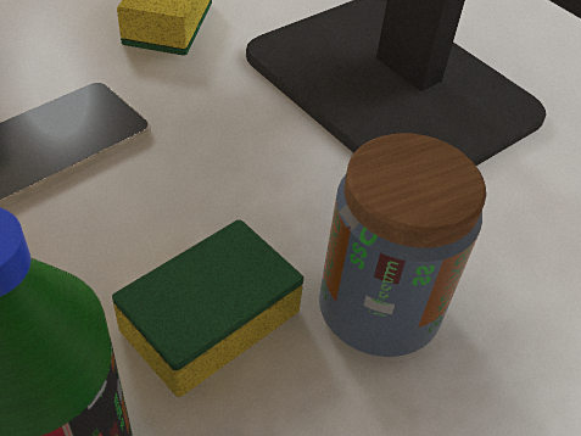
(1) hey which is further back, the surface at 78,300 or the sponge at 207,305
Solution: Depth comparison of the surface at 78,300 and the sponge at 207,305: the farther is the sponge at 207,305.
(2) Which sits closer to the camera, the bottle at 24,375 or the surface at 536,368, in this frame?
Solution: Between the bottle at 24,375 and the surface at 536,368, the one closer to the camera is the bottle at 24,375.
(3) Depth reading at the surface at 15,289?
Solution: The surface at 15,289 is at a depth of 0.229 metres.
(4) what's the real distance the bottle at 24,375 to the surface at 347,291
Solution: The direct distance between the bottle at 24,375 and the surface at 347,291 works out to 0.188 metres.
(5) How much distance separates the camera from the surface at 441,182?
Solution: The camera depth at the surface at 441,182 is 0.352 metres.
